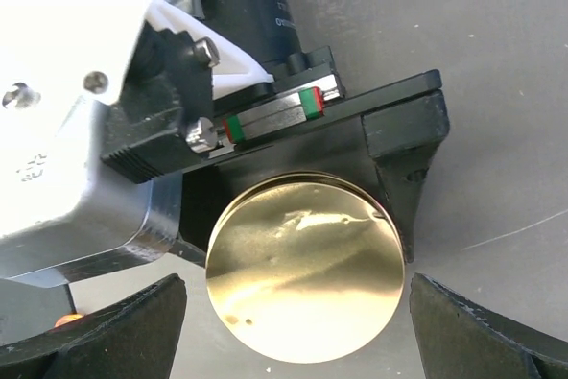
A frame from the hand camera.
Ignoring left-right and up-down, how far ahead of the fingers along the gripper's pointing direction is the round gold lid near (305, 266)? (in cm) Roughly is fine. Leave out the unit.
1
